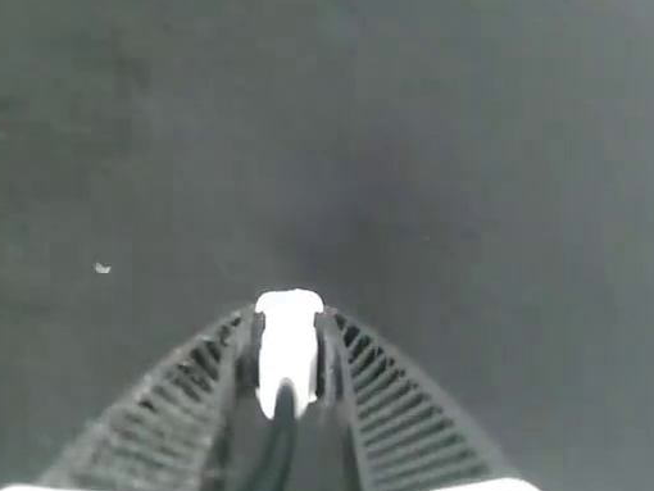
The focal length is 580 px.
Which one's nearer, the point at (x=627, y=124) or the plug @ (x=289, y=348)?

plug @ (x=289, y=348)

